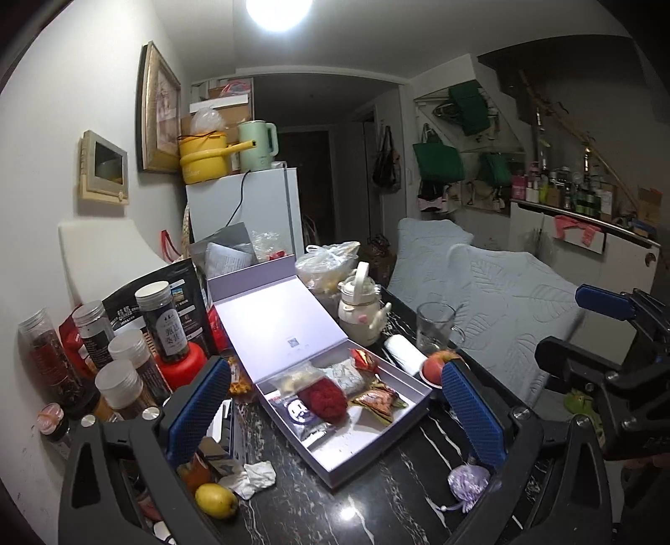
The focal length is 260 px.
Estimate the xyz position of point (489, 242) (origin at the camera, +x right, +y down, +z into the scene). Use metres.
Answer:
(1.491, -0.397, 2.120)

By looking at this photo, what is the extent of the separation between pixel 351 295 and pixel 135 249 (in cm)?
57.3

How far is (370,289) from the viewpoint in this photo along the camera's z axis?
0.560 m

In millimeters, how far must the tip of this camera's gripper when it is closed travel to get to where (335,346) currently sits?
407

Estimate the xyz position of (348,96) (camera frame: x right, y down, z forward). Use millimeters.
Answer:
(155, -1929, 2140)

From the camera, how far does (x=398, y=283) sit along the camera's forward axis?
45.29 inches

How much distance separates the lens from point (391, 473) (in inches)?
11.79

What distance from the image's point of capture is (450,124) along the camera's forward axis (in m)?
1.868

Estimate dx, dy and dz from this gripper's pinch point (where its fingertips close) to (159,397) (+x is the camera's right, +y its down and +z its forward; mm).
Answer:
(-237, 120, 135)

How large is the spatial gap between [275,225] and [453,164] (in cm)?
159.8

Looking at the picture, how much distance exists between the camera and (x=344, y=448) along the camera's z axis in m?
0.348

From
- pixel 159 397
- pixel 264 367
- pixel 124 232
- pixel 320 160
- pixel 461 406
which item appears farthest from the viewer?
pixel 320 160

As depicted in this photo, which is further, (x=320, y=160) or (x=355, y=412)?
(x=320, y=160)

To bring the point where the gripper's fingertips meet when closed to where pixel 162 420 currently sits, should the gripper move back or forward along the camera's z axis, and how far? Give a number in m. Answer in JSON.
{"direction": "back", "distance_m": 0.069}

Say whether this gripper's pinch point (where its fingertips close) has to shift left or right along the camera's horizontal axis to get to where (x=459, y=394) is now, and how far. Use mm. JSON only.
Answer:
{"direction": "right", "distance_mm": 51}

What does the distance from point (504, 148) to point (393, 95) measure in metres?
1.171

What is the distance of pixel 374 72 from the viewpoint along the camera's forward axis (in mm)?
1509

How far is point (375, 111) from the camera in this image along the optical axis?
7.310 ft

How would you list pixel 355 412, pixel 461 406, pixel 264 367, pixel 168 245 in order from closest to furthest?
pixel 461 406 → pixel 355 412 → pixel 264 367 → pixel 168 245

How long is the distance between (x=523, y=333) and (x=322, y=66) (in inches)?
78.61

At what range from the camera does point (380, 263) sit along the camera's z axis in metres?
2.609

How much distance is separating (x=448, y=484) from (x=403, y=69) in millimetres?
2341

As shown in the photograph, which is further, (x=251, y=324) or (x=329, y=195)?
(x=329, y=195)

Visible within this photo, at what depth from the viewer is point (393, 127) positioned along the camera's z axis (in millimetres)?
2011

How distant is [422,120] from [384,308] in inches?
79.08

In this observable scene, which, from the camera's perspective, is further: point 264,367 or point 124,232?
point 124,232

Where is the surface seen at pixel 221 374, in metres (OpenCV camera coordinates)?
(-0.048, 0.039, 0.099)
